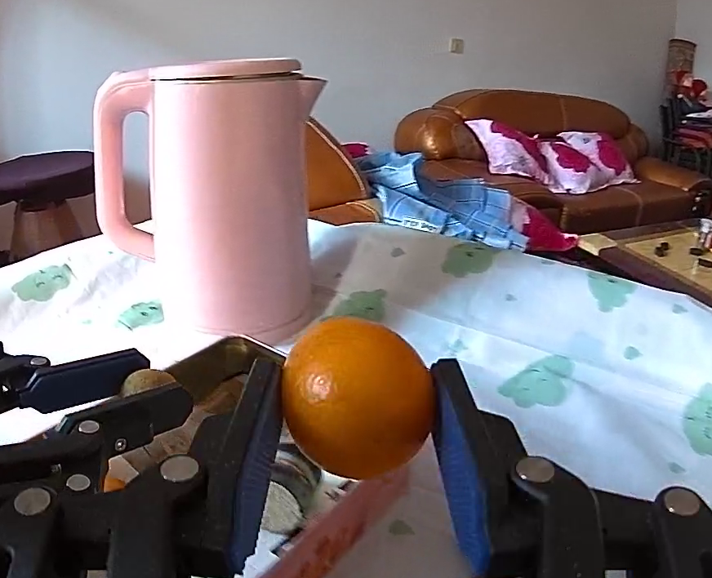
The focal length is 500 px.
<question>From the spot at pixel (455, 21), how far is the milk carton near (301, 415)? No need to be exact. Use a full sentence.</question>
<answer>The camera can't see the milk carton from here.</answer>
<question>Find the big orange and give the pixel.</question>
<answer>(359, 398)</answer>
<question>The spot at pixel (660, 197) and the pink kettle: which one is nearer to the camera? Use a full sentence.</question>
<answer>Between the spot at pixel (660, 197) and the pink kettle, the one more in the foreground is the pink kettle.</answer>
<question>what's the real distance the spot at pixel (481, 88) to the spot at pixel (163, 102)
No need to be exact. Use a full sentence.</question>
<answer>The real-world distance between the spot at pixel (481, 88) and the spot at pixel (163, 102) is approximately 10 ft.</answer>
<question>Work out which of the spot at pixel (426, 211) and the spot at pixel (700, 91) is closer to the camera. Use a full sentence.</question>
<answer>Of the spot at pixel (426, 211) and the spot at pixel (700, 91), the lower depth value goes to the spot at pixel (426, 211).</answer>
